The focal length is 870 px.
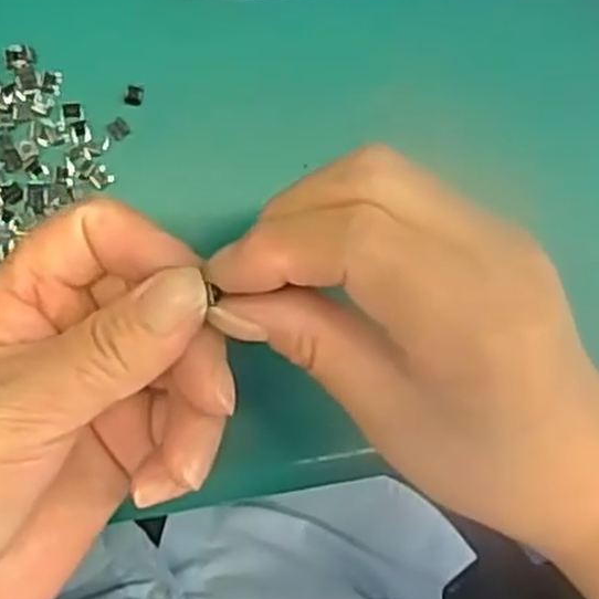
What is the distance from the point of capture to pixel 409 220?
199mm

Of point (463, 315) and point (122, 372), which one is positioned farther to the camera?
point (122, 372)

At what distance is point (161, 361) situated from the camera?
22.0 cm

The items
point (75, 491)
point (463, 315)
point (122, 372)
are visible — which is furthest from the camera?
point (75, 491)

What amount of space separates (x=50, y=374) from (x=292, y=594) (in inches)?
9.63

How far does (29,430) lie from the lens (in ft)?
0.683

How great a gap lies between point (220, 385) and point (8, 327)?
5.8cm

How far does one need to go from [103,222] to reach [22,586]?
0.097m

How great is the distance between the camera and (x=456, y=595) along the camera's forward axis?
29.0 cm

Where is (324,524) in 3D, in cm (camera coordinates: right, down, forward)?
(1.2, 11.3, 46.1)

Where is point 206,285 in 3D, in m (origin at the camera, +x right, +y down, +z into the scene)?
(-0.023, -0.004, 0.217)

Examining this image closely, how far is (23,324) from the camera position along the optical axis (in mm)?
229

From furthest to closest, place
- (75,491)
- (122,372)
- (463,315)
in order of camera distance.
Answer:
(75,491) > (122,372) > (463,315)

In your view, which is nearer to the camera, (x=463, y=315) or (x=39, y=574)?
(x=463, y=315)

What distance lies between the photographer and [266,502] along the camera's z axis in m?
0.456

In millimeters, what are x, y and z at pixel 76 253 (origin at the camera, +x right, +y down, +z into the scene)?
(-60, -12, 230)

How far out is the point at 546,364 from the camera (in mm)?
207

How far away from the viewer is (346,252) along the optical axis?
0.195 metres

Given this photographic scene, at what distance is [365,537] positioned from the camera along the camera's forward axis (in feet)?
1.514

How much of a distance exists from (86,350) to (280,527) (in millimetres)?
257

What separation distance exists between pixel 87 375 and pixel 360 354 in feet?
0.219

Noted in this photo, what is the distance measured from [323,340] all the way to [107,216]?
66 mm
